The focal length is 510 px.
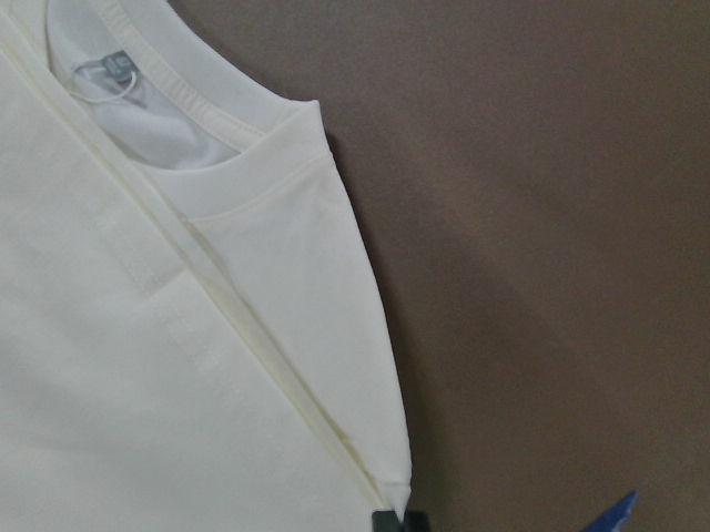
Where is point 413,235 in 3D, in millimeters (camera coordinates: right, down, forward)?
(22, -11, 202)

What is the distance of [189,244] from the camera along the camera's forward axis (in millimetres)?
221

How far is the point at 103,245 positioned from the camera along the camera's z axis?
0.229 meters

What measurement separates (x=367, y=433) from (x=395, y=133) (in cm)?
11.8

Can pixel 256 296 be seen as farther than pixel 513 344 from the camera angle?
Yes

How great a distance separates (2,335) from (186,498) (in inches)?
4.54

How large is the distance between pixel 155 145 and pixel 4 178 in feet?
0.264

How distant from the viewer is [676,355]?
0.181m

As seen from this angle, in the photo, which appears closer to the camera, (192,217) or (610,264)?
(610,264)

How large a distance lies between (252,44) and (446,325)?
144 millimetres

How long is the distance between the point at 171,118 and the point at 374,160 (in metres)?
0.093

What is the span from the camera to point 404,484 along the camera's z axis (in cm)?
18.6

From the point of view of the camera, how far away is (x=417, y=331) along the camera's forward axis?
0.655 feet

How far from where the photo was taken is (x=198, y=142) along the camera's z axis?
0.223 m

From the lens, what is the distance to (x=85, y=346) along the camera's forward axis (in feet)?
0.747

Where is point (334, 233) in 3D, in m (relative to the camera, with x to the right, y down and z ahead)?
(-0.009, -0.013, 0.207)

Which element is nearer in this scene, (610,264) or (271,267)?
(610,264)

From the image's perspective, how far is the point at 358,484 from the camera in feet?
0.635

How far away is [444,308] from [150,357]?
127 mm

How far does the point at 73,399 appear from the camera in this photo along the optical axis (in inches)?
8.97

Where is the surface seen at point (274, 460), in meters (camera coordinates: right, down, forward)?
(-0.033, 0.079, 0.205)
